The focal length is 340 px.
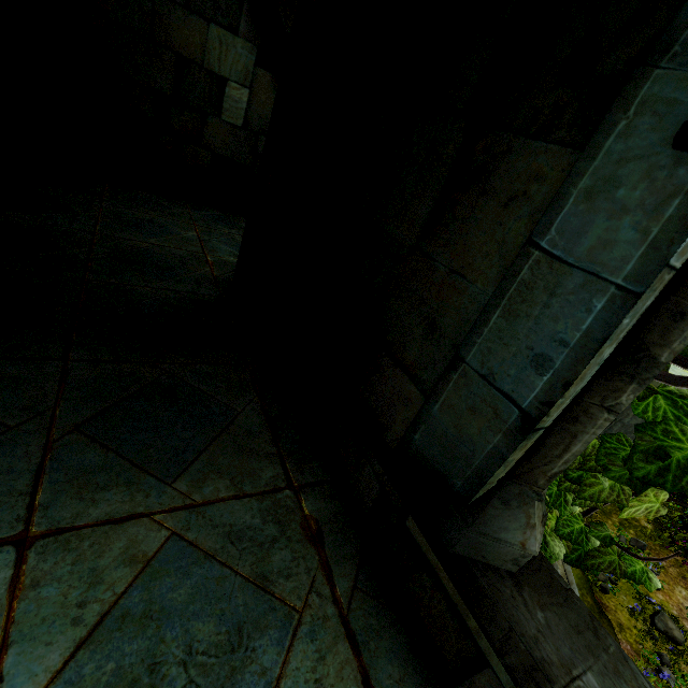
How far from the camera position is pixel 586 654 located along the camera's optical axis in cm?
94

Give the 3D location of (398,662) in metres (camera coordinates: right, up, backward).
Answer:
(0.17, -1.01, -1.09)

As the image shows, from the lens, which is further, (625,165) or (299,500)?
(299,500)

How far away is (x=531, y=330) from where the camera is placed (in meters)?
0.92

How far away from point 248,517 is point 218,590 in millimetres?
258

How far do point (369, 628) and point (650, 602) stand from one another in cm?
1192

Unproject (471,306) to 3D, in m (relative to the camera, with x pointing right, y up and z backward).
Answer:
(0.40, 0.12, -1.09)

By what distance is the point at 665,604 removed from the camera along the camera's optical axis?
8.73 m

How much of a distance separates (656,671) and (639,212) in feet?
36.4

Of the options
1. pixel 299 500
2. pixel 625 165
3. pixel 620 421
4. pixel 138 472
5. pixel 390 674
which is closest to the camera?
pixel 625 165

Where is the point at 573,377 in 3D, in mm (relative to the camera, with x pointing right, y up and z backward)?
(552, -81, -827)

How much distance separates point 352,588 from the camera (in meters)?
1.23

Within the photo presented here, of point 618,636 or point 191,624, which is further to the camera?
point 618,636

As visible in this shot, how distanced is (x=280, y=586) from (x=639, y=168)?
59.8 inches

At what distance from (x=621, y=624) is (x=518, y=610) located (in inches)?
414

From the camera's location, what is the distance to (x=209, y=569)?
44.0 inches

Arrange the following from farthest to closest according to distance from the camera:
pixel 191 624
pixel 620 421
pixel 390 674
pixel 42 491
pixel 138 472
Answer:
pixel 620 421, pixel 138 472, pixel 42 491, pixel 390 674, pixel 191 624

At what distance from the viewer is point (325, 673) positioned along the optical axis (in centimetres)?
100

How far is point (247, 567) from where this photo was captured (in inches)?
45.8

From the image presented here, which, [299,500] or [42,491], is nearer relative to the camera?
[42,491]

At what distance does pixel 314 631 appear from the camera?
3.54ft

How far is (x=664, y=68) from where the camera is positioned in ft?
2.35

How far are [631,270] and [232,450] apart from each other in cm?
151
